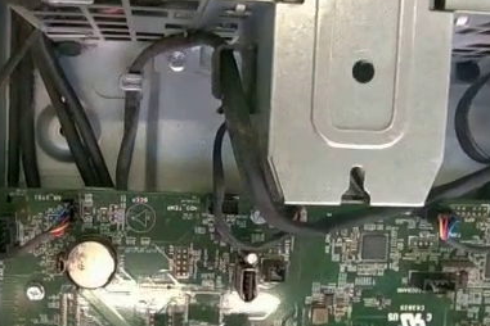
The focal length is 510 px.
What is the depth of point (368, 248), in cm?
22.5
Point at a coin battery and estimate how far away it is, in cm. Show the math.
Position in the image: (88, 261)
Edge pixels: (64, 265), (116, 265)
Span in pixels = 116 − 64 = 52 px
Physical span ≈ 2.1 cm
Depth = focal length × physical span ÷ span in pixels = 510 × 2.1 ÷ 52 = 20.6 cm
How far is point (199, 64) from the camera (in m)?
0.227
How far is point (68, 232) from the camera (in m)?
0.216
